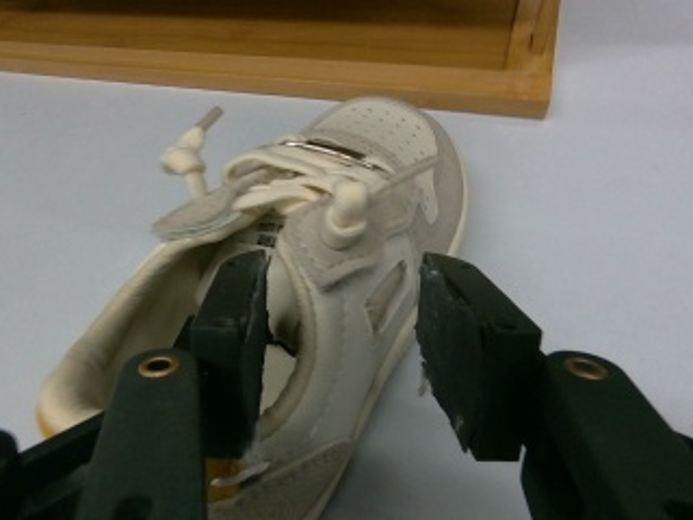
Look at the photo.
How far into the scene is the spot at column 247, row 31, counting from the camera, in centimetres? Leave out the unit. 27.3
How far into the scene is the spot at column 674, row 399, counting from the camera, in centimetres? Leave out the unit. 13.6
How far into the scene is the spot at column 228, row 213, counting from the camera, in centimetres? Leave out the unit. 10.8
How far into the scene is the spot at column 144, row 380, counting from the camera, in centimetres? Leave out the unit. 6.3
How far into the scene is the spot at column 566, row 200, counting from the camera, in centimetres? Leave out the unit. 18.2
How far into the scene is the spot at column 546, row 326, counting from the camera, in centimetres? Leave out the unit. 15.2
